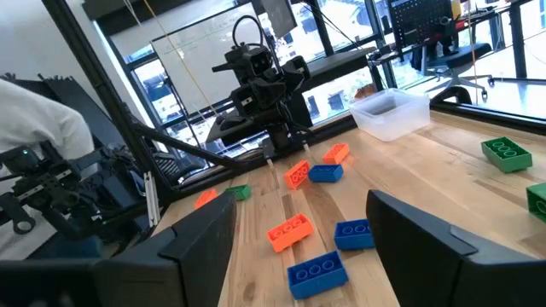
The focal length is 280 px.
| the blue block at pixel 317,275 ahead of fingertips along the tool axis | 14.6 centimetres |
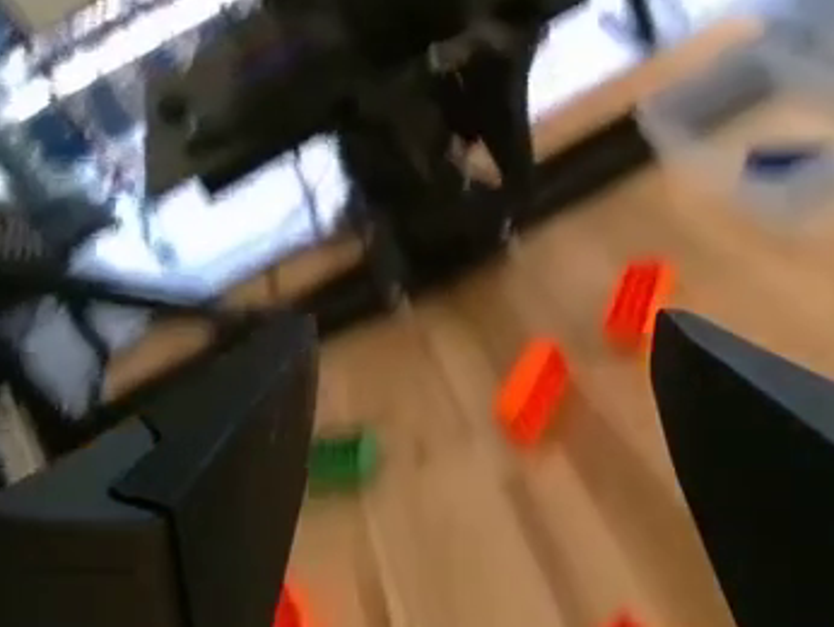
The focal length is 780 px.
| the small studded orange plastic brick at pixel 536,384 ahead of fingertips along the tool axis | 33.9 centimetres |
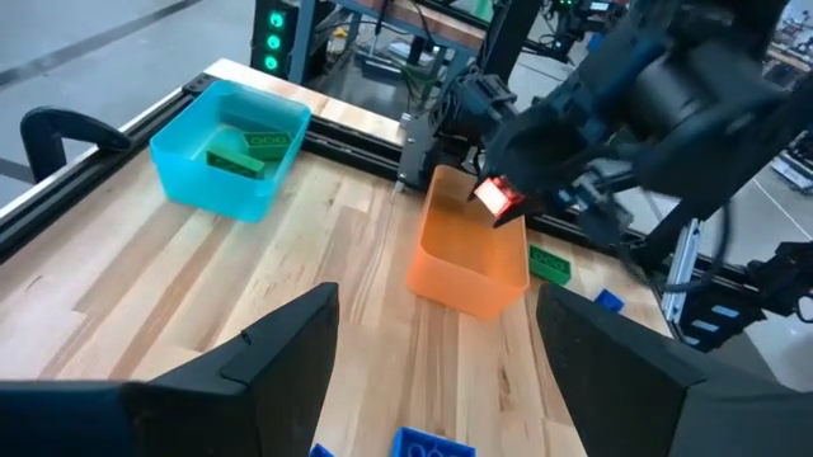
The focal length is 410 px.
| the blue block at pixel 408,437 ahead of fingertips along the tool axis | 15.1 centimetres |
